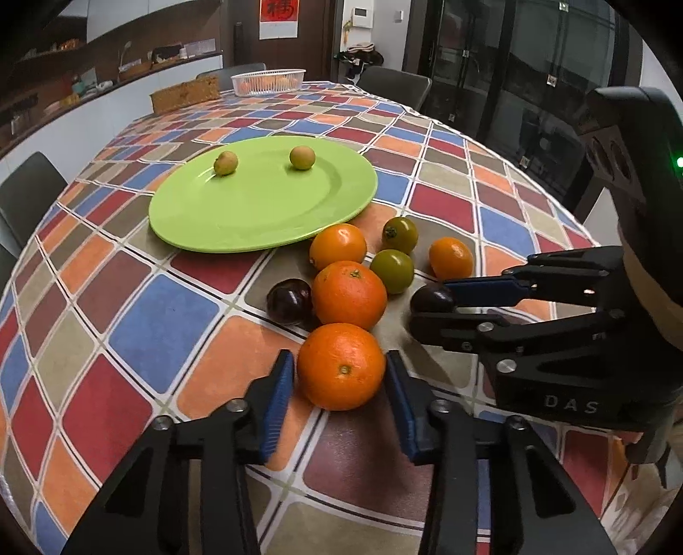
Where along the depth axis is the point at (337, 118), counting from the camera?
It's roughly 43.4 cm from the lens.
How far is the point at (419, 471) away from the point at (240, 475)?
9.1 cm or so.
quick q: the point at (240, 475) farther from cam than the point at (302, 376)? Reply YES or NO.
NO.
How far away from the viewer does the point at (419, 471) sit?
Roughly 10.1 cm.
How far apart, point to point, are the point at (145, 162) and the point at (284, 378)?
They're about 45.2 cm apart.
Estimate the camera's range to the point at (284, 378).
Estimated at 9.9 cm.
